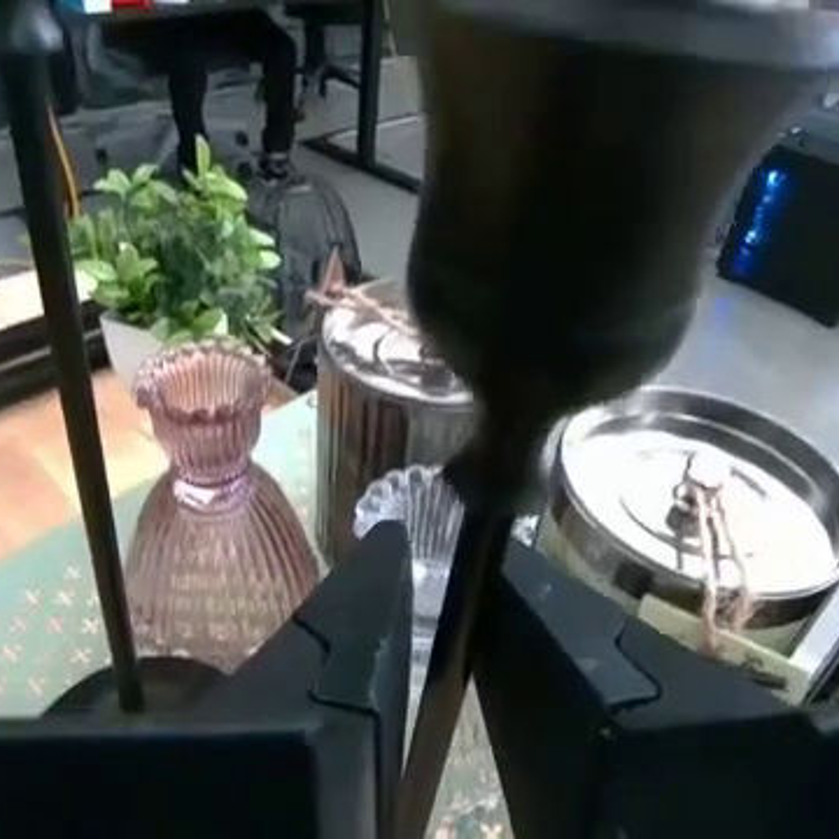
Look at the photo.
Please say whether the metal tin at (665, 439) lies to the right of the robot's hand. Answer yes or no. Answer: yes
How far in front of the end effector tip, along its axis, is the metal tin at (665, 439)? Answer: 9.3 cm
